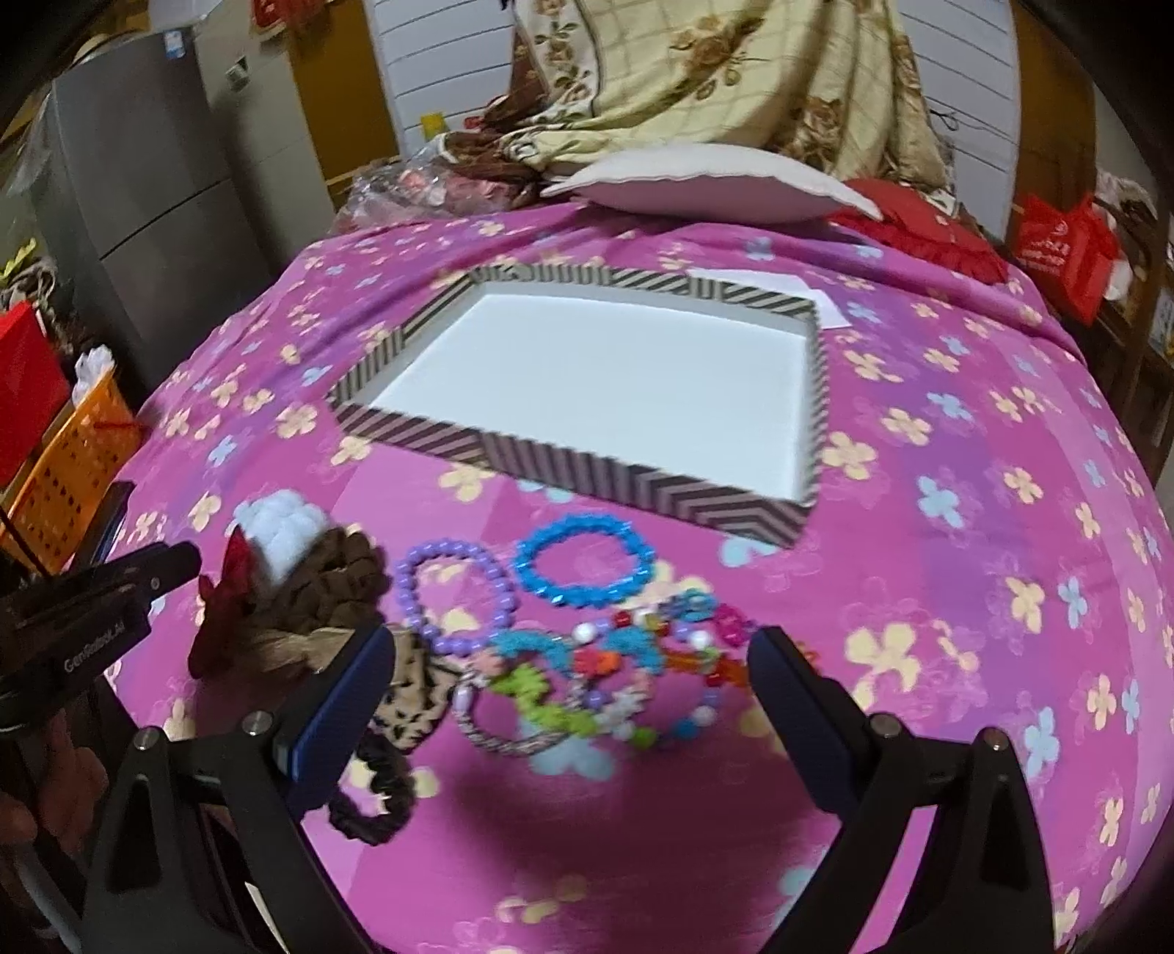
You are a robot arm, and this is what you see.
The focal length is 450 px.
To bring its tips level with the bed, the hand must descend 73 mm.
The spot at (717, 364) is 0 mm above the bed.
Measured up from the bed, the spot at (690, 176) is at 90 mm.
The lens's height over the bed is 196 mm.
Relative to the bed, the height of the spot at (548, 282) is 19 mm.
